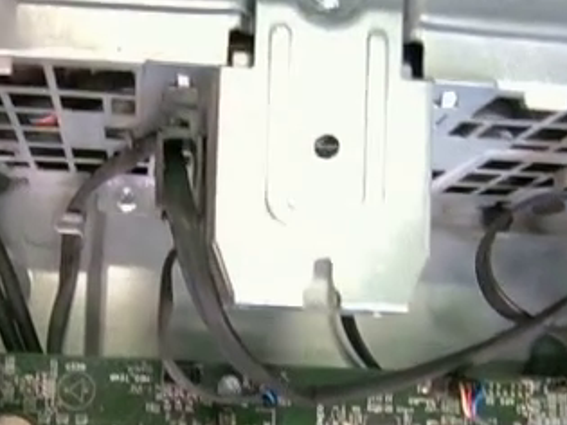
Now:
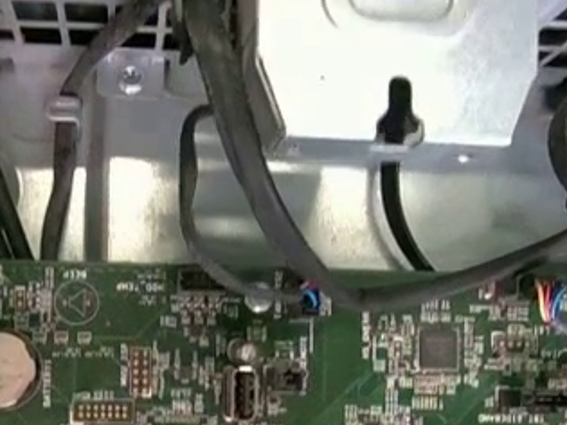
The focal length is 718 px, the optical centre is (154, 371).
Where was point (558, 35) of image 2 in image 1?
[483, 177]
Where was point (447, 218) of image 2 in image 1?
[394, 320]
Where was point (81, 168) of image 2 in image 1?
[83, 272]
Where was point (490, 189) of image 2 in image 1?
[430, 295]
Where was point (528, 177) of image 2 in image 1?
[462, 285]
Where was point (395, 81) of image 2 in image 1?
[319, 262]
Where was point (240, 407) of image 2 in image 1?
out of view
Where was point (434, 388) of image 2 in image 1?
out of view
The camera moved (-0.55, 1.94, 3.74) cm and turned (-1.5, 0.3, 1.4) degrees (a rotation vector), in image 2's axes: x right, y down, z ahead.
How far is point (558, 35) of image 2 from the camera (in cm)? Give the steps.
Match in image 1: (483, 177)
Lens distortion: too large to triangulate
Depth ~ 19.0 cm
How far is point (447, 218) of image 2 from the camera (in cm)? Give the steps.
Match in image 1: (394, 320)
Lens distortion: small
Corrected for the turn = (394, 320) rotated by (1.5, -0.3, -1.4) degrees = (389, 295)
Disparity in y = 295 - 218 = 77 px
Pixels from centre = 295 - 371 = -76 px
Depth = (focal length * move down - pixels from centre * move ahead) / disparity = (718 * 1.94 - (-76) * 3.74) / 77 = (1392.92 - (-284.24)) / 77 = 1677.16 / 77 = 21.8 cm
